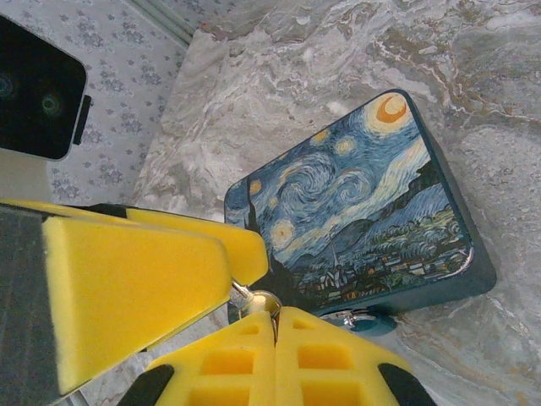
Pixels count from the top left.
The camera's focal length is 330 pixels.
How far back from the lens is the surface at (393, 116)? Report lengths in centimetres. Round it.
Somewhere near 21 cm.
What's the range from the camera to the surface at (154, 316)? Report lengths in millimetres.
It's about 72 mm away.
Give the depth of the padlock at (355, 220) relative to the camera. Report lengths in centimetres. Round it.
20 cm from the camera.
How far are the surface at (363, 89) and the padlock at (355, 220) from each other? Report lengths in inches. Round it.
I get 7 in.
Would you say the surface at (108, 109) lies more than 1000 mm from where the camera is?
No.
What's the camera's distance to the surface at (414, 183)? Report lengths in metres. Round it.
Its depth is about 0.19 m.
